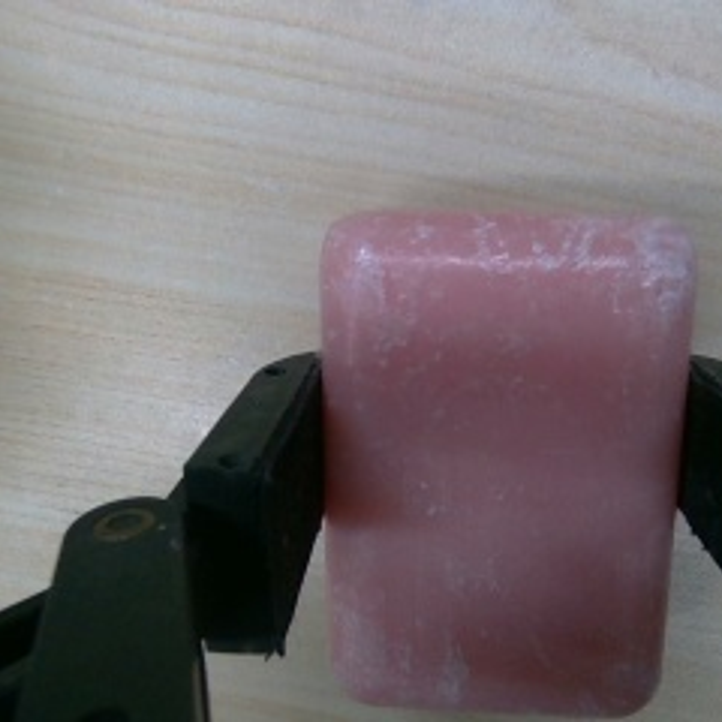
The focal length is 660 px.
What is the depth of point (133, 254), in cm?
12.0
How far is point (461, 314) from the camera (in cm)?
7.6
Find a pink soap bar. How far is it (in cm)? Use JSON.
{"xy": [506, 320], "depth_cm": 7.6}
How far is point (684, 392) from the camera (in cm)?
8.0
